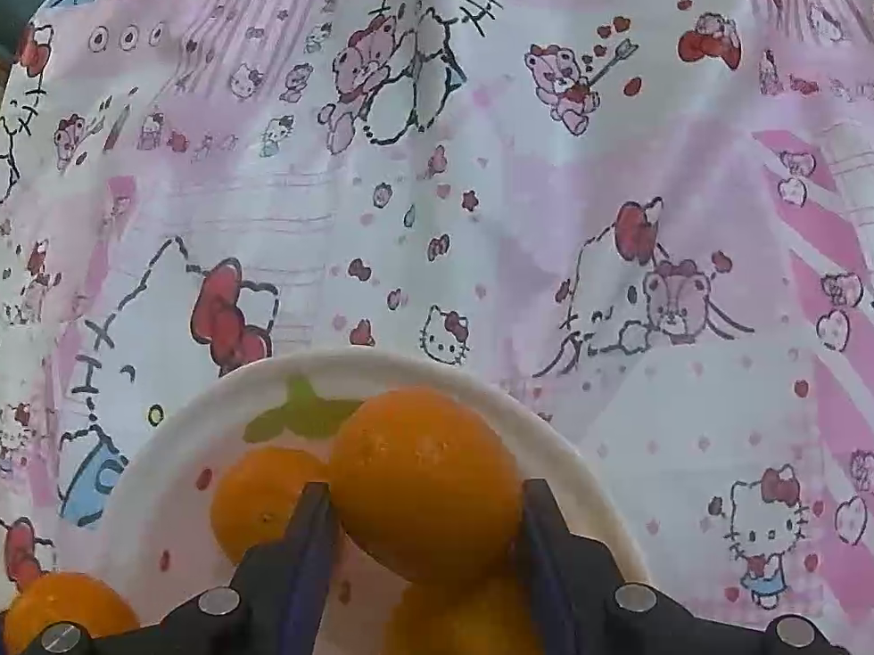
Counting pixel columns from the left edge, does the printed cloth @ (739,129) come before the middle column? Return JSON.
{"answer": "no"}
If the image were rotated 90 degrees clockwise, would the larger orange @ (423,475) be below or above the oval orange fruit @ (254,499)? Return JSON.
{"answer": "below"}
If this camera image were flipped horizontally once, which side of the oval orange fruit @ (254,499) would the larger orange @ (423,475) be on: left or right? Return JSON.
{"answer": "left"}
